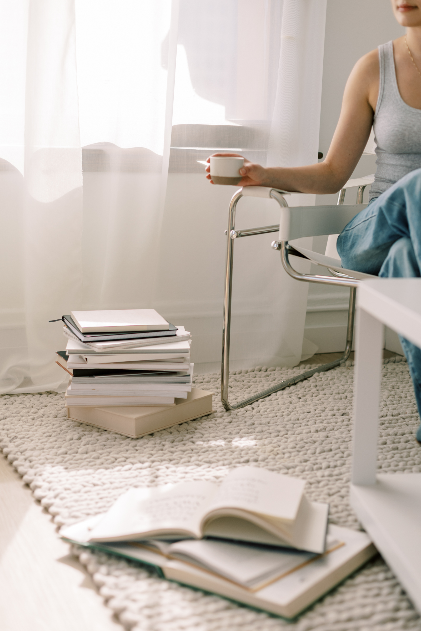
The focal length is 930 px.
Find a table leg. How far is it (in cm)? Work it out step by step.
Pixel: (366, 397)
Edges: (364, 484), (368, 314)
Span in the image = sqrt((368 - 364)**2 + (484 - 314)**2) = 170 px
Actual span ~ 31.2 cm
Depth = focal length * actual span / span in the image = 930 * 31.2 / 170 = 170.7 cm
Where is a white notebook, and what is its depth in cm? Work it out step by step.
Pixel: (119, 320)
Edges: (74, 320), (166, 320)
Span in the image = 166 - 74 = 92 px
Actual span ~ 22.7 cm
Depth = focal length * actual span / span in the image = 930 * 22.7 / 92 = 229.5 cm
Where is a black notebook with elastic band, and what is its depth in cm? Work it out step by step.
Pixel: (116, 334)
Edges: (50, 320), (175, 336)
Span in the image = sqrt((175 - 50)**2 + (336 - 320)**2) = 126 px
Actual span ~ 30.5 cm
Depth = focal length * actual span / span in the image = 930 * 30.5 / 126 = 225.1 cm
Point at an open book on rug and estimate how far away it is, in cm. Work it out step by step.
Pixel: (245, 565)
Edges: (63, 538), (366, 560)
Span in the image = sqrt((366 - 63)**2 + (560 - 538)**2) = 304 px
Actual span ~ 51.8 cm
Depth = focal length * actual span / span in the image = 930 * 51.8 / 304 = 158.5 cm
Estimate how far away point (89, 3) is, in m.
2.503
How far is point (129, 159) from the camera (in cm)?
262.0
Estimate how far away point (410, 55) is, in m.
2.336
